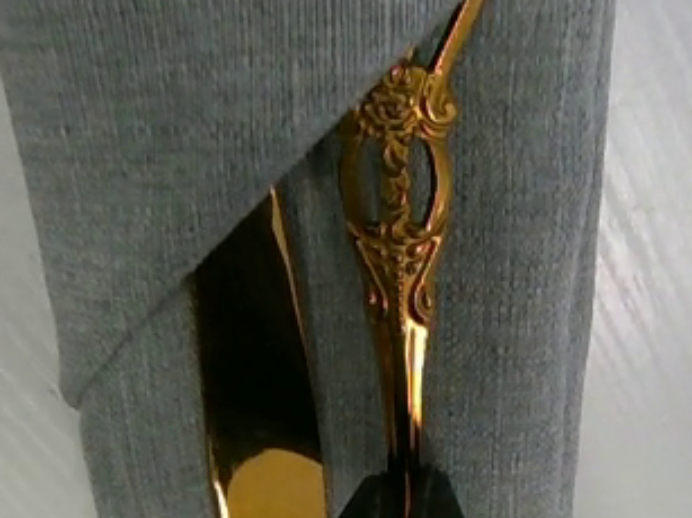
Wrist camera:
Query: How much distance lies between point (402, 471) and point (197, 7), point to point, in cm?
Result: approximately 7.3 centimetres
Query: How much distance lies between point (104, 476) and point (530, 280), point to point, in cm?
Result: approximately 8.1 centimetres
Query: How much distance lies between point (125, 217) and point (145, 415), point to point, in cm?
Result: approximately 3.4 centimetres
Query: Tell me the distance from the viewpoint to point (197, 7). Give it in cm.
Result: approximately 11.9 centimetres
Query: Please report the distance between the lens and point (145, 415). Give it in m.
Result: approximately 0.145 metres
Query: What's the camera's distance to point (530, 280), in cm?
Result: approximately 12.8 centimetres
